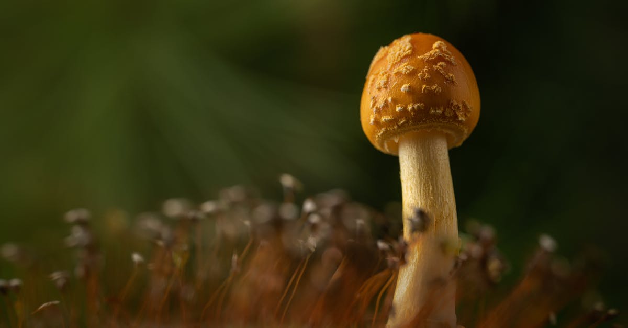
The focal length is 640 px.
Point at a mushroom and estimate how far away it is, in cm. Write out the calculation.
Location: (423, 139)
Opposite edges: (417, 33), (430, 325)
Size in the image = sqrt((430 - 417)^2 + (325 - 33)^2) = 292 px
True size: about 5.7 cm
Distance = focal length * true size / size in the image = 640 * 5.7 / 292 = 12.5 cm
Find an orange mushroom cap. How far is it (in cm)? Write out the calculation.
Location: (418, 92)
Opposite edges: (360, 110), (474, 76)
Size in the image = sqrt((474 - 360)^2 + (110 - 76)^2) = 119 px
True size: about 2.3 cm
Distance = focal length * true size / size in the image = 640 * 2.3 / 119 = 12.4 cm
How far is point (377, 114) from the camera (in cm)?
12.4
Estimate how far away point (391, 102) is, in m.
0.121
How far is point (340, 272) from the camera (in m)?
0.132
